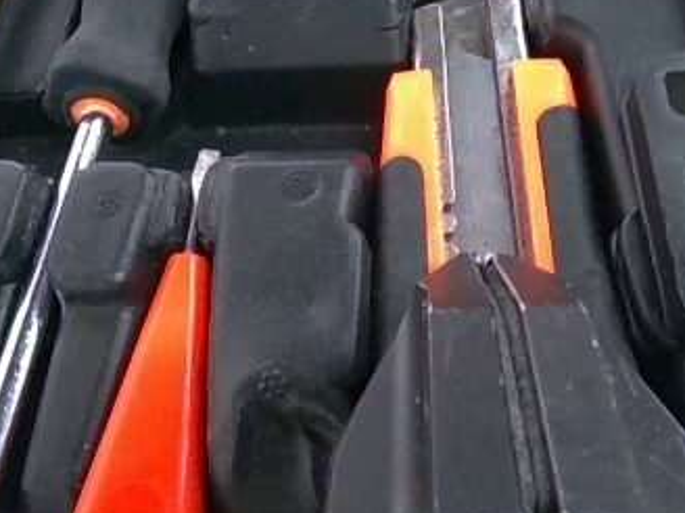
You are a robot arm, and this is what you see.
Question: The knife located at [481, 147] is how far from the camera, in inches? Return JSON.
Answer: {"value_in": 5}

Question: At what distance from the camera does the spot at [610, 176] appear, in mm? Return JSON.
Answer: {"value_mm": 111}

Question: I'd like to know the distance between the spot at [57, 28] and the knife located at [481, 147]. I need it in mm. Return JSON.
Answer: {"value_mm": 80}

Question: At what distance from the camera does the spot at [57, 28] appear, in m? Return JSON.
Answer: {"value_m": 0.15}

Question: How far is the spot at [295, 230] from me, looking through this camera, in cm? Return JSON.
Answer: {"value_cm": 11}

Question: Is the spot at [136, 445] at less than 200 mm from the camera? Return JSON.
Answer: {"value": true}

